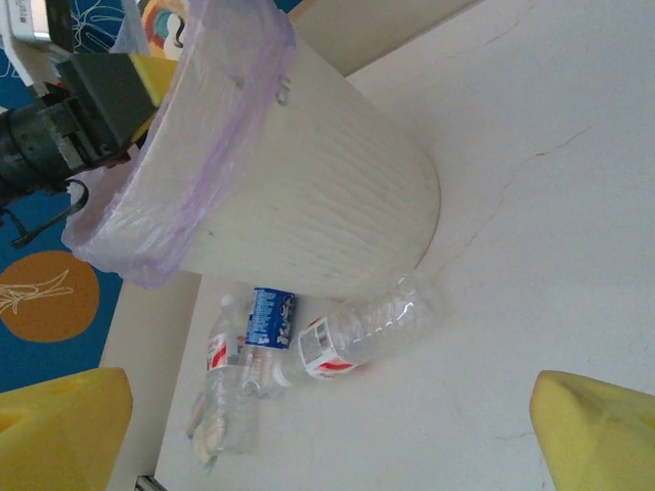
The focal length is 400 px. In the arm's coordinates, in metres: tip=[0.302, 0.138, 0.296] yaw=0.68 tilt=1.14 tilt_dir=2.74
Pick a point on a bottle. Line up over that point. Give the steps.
Bottle: at (362, 331)
Spot straight below the gripper: (626, 427)
Error right in the image: about -0.195 m
Error up in the image: about 0.092 m
Image right, in the arm's axes = (cos(yaw), sin(yaw)) = (cos(0.68), sin(0.68)) = (0.778, 0.629)
Image up, in the arm's axes = (-sin(yaw), cos(yaw)) = (-0.629, 0.778)
Move = error right * image right + error up * image up = -0.195 * (0.778, 0.629) + 0.092 * (-0.629, 0.778) = (-0.210, -0.051) m
New position = tip + move = (0.302, 0.138) + (-0.210, -0.051) = (0.092, 0.087) m
Distance to move = sqrt((-0.210)^2 + (-0.051)^2) = 0.216 m
Lined up before moving (within 0.02 m)? 0.216 >= 0.02, so no
